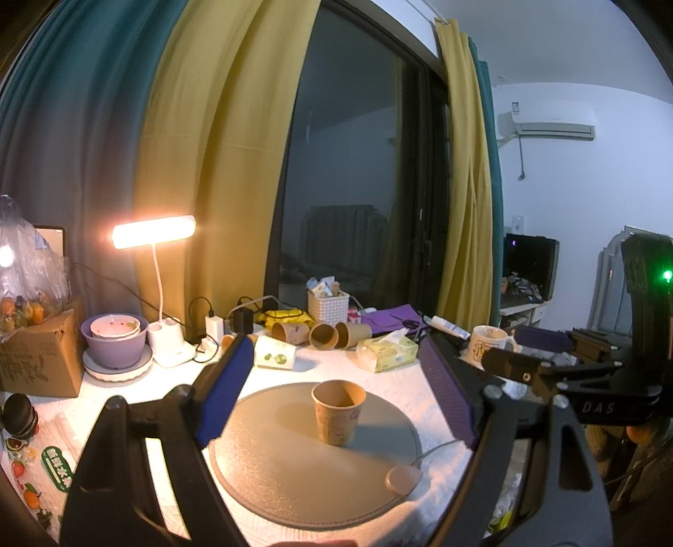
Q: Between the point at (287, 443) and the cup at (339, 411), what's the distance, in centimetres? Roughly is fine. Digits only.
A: 10
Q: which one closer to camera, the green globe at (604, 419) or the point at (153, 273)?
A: green globe not found
